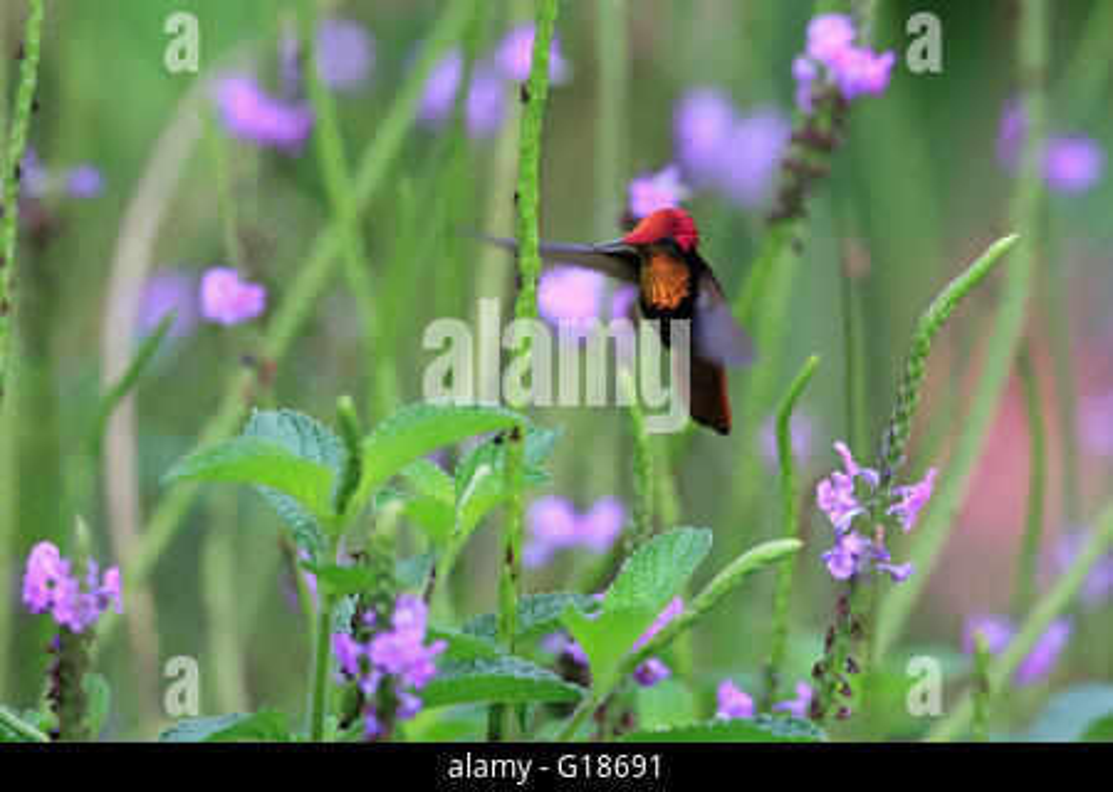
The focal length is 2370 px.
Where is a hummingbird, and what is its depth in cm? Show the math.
Location: (671, 300)
Edges: (622, 238), (728, 431)
Span in the image = sqrt((728 - 622)**2 + (431 - 238)**2) = 220 px
Real span ~ 7.9 cm
Distance = focal length * real span / span in the image = 2370 * 7.9 / 220 = 85.1 cm
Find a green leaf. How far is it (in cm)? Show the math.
Location: (735, 731)
Edges: (619, 738), (817, 728)
Span in the image = sqrt((817 - 619)**2 + (738 - 728)**2) = 198 px
Real span ~ 5.5 cm
Distance = focal length * real span / span in the image = 2370 * 5.5 / 198 = 65.8 cm
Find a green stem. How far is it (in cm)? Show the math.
Location: (785, 535)
Edges: (767, 706), (812, 355)
Span in the image = sqrt((812 - 767)**2 + (706 - 355)**2) = 354 px
Real span ~ 11.8 cm
Distance = focal length * real span / span in the image = 2370 * 11.8 / 354 = 79.0 cm
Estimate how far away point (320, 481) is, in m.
0.647
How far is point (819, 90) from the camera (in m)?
0.891
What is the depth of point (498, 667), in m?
0.655
